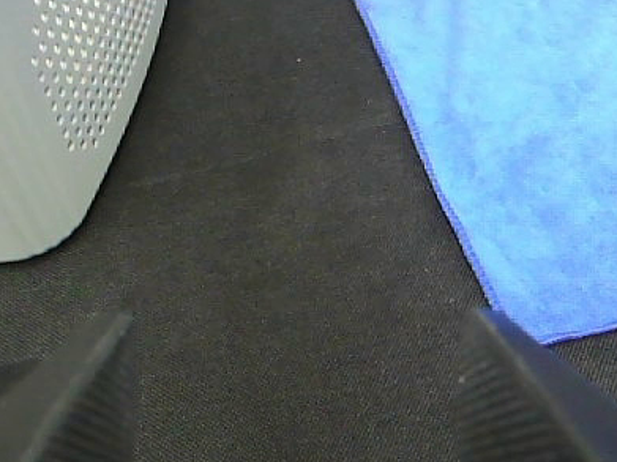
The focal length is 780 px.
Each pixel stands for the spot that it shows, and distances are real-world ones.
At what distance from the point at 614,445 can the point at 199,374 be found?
31.4 cm

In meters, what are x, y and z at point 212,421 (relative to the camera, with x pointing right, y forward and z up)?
(-0.044, 0.368, -0.087)

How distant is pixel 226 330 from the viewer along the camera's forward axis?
0.394m

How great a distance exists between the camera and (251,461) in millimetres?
356

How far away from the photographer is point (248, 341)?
1.278ft

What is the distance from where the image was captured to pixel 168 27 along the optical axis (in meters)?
0.534

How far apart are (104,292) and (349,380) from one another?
138 millimetres

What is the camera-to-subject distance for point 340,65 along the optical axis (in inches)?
19.50

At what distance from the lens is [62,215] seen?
413 millimetres

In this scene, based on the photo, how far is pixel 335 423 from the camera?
362mm

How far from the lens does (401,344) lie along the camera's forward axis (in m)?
0.381

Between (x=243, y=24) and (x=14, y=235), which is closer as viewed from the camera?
(x=14, y=235)

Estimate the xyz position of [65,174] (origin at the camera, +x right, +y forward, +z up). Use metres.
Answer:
(-0.126, 0.402, 0.030)

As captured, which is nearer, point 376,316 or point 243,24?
point 376,316

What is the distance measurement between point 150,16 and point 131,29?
0.122 feet

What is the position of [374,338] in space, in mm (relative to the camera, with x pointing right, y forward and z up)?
(32, 384, -52)

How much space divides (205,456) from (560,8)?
35.5cm

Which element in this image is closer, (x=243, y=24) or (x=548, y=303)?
(x=548, y=303)

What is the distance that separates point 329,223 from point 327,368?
0.084 meters

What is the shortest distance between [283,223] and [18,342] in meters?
0.149

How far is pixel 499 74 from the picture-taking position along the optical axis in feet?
1.559
